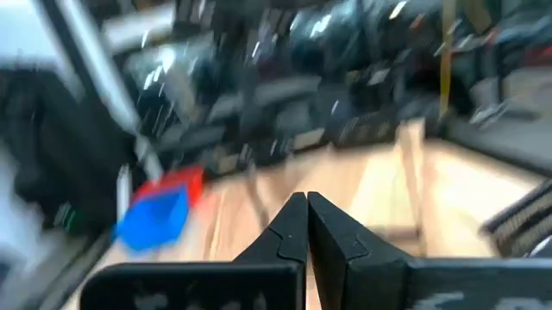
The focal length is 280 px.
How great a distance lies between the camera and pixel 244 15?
0.434m

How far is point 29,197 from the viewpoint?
2.398ft

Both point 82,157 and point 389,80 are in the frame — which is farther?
point 389,80

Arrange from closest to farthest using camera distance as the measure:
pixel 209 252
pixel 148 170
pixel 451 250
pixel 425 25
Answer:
pixel 451 250, pixel 209 252, pixel 148 170, pixel 425 25

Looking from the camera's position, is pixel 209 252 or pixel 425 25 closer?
pixel 209 252

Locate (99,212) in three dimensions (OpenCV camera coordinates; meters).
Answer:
(-0.494, 0.155, 0.750)

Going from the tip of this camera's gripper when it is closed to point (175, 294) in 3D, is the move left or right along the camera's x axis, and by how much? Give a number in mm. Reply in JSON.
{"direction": "left", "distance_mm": 24}

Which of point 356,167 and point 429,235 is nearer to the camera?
point 429,235

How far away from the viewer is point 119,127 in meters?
0.709

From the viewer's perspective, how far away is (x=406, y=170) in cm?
44.5

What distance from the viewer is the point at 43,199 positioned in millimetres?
734

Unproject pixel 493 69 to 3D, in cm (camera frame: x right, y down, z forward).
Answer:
(218.0, -88.6, 286.2)

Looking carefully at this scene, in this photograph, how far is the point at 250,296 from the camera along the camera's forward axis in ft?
0.118

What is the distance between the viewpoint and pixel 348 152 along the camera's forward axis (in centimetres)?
58.6

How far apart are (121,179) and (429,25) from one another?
102.74 inches

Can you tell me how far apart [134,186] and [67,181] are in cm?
16.4

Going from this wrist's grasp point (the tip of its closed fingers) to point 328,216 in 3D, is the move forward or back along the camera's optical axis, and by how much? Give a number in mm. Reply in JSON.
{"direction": "back", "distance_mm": 27}

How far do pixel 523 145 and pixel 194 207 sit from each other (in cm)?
269.9

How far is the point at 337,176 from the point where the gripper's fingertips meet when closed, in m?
0.392

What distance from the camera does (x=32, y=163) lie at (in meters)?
0.708

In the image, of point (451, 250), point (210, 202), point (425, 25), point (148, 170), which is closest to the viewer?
point (451, 250)

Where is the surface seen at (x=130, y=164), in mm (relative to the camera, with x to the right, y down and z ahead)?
(-402, 24, 738)

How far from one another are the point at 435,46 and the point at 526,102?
1472 millimetres

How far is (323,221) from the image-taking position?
7.9 cm

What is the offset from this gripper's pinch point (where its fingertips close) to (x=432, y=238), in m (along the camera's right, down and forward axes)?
(0.179, 0.087, 0.243)

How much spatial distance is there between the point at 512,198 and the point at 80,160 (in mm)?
898

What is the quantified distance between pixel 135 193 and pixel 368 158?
60.0cm
